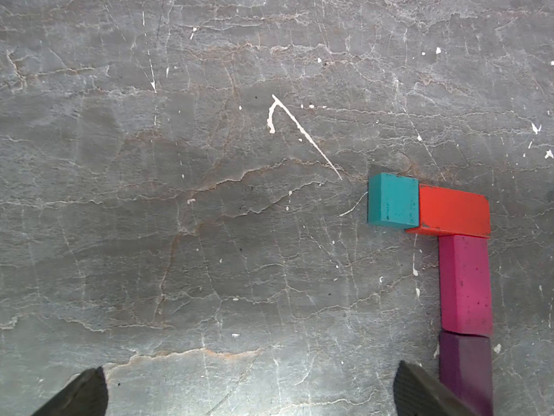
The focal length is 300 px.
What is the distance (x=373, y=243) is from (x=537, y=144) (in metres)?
0.191

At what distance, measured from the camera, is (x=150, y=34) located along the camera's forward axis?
0.183m

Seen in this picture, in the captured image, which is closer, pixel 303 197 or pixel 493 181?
pixel 303 197

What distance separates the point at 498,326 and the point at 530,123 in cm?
16.9

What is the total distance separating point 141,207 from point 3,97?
3.51 inches

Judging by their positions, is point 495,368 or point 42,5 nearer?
point 42,5

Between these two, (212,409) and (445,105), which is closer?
(212,409)

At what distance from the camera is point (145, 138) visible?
171 millimetres

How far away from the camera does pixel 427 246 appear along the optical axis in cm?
22.6

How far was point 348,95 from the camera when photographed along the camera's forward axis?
225 mm

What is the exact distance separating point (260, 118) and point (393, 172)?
4.07 inches

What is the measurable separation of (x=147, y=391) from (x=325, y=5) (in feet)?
0.867

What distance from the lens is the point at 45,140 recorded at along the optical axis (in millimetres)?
153

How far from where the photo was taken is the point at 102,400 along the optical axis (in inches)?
3.51

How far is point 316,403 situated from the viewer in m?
0.179

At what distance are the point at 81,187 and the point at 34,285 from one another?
52 mm

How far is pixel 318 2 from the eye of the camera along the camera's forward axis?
23.0cm

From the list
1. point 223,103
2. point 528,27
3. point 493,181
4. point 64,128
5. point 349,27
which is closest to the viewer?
point 64,128

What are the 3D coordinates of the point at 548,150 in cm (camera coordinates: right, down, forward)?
(23.6, -4.6, 28.8)

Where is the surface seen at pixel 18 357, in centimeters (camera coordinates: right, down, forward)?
(-12.5, 6.7, 13.3)

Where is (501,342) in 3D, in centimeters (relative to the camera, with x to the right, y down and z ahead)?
(16.3, 9.3, 23.4)

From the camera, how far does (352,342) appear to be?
193 millimetres

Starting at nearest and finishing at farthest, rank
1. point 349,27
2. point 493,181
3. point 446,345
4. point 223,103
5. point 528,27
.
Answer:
1. point 223,103
2. point 446,345
3. point 349,27
4. point 493,181
5. point 528,27
